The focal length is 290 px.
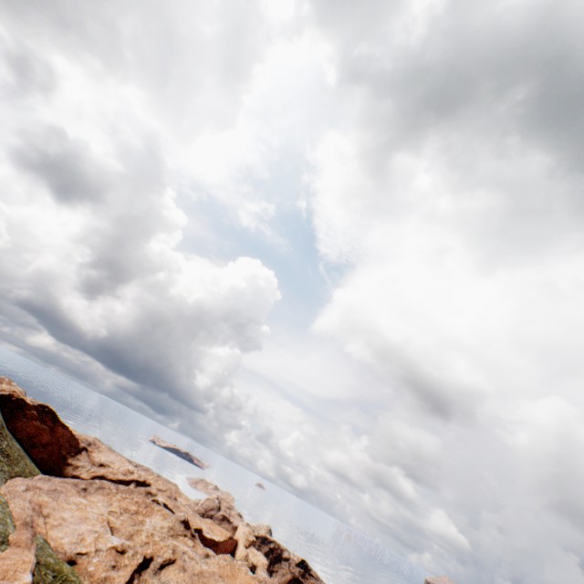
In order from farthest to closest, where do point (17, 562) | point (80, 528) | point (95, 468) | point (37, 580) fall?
point (95, 468)
point (80, 528)
point (37, 580)
point (17, 562)

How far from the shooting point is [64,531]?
112 ft

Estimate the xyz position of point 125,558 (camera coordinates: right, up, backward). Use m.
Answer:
(-19.93, -31.94, -34.94)

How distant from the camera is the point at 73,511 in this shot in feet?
127

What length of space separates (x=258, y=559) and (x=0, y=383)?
69390 millimetres

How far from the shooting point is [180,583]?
35.1m

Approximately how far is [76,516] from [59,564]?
9794 mm

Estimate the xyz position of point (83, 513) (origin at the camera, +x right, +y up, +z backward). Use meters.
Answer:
(-28.32, -30.05, -39.66)

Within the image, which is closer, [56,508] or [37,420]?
[56,508]

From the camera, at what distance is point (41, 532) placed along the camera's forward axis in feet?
105

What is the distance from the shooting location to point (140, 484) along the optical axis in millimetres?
70875

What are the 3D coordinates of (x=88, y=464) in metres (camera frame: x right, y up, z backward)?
(-45.22, -38.34, -64.75)

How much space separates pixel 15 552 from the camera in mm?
25125

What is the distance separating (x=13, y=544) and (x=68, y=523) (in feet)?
37.2

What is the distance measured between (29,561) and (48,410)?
42.0 meters

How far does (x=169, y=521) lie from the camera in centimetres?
5462

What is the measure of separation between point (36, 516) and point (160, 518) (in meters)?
27.2

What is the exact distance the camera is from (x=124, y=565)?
1340 inches

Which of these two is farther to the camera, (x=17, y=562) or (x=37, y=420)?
(x=37, y=420)

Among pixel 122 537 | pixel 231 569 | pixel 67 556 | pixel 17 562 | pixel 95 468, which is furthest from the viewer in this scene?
pixel 95 468

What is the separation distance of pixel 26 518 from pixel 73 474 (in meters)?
34.6

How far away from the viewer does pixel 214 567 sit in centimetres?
4538

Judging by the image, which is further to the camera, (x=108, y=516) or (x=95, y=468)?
(x=95, y=468)
